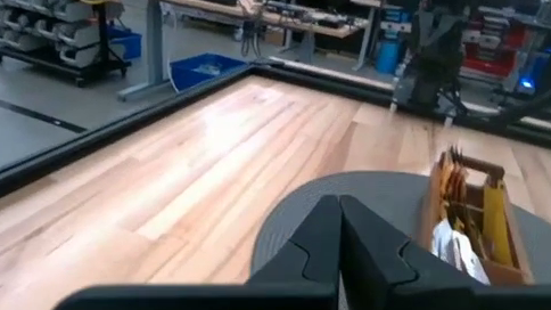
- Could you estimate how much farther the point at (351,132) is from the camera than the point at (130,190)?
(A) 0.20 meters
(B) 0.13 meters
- A
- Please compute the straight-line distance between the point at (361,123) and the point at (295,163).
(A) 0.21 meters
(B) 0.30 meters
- A
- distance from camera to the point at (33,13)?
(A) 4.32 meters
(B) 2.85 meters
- B
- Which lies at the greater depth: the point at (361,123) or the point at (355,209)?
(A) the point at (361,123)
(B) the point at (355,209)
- A
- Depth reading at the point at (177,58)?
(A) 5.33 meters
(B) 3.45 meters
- B
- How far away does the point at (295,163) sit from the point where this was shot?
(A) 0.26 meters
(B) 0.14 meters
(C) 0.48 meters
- C
